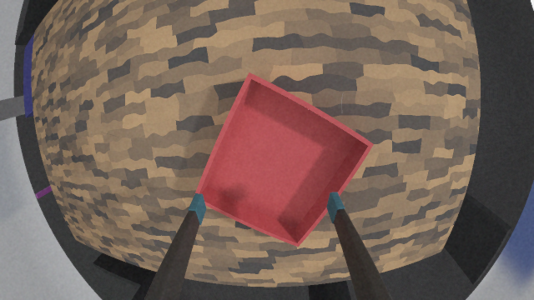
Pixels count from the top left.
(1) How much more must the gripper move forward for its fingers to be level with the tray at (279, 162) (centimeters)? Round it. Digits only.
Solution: 5
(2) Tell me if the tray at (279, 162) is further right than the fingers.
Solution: Yes.
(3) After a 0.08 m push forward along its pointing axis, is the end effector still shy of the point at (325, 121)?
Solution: No.
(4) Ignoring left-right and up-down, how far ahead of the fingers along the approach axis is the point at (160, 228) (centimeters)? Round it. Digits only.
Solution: 5
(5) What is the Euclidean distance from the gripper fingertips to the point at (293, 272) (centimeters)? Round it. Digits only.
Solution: 16
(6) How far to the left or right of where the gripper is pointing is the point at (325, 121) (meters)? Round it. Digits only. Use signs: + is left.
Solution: -0.05
